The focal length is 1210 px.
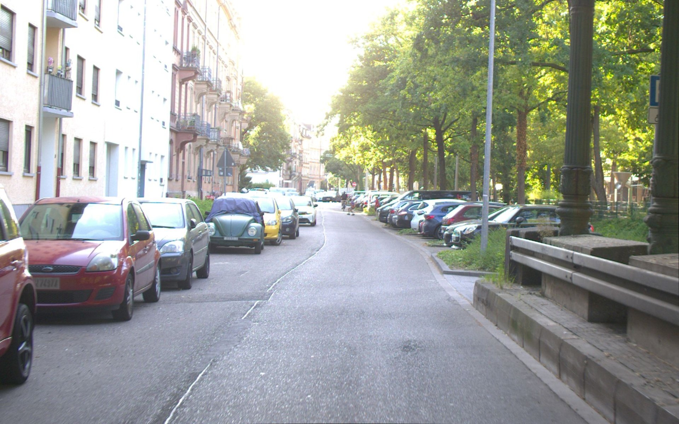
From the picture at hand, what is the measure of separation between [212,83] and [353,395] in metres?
71.4

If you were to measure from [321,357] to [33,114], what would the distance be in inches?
885

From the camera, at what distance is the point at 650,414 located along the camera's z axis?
23.6 feet

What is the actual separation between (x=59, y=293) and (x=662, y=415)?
828 centimetres

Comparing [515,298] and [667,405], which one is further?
[515,298]

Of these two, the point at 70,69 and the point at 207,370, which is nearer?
the point at 207,370

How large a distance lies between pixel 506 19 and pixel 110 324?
15.9 metres

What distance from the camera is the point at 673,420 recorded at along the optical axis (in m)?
6.71

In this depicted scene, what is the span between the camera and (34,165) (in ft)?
107

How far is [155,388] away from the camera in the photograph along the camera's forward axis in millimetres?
9560

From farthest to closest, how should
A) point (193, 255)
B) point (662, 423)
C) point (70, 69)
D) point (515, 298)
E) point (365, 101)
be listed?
point (365, 101)
point (70, 69)
point (193, 255)
point (515, 298)
point (662, 423)

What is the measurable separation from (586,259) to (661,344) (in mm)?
2577

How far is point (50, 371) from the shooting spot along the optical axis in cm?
1047

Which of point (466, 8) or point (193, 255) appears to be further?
point (466, 8)

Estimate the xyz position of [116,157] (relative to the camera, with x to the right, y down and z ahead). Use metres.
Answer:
(-8.53, -1.92, 46.75)

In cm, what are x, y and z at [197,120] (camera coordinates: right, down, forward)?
(-807, -499, 6989)

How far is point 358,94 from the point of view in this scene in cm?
6471

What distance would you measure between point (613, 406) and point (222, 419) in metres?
2.63

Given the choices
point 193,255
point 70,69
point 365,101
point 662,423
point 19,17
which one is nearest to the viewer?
point 662,423

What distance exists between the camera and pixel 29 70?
31.4 m

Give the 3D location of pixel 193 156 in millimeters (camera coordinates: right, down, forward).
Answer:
(-8886, -3134, 74772)

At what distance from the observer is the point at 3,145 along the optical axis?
2901 centimetres

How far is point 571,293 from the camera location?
12.4 metres
